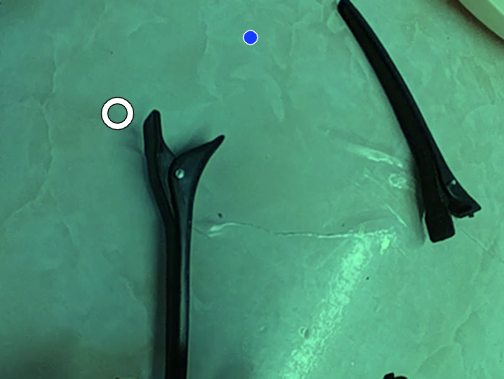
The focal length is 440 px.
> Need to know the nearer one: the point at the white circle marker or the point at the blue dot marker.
point at the white circle marker
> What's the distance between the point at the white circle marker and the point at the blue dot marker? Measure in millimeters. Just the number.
64
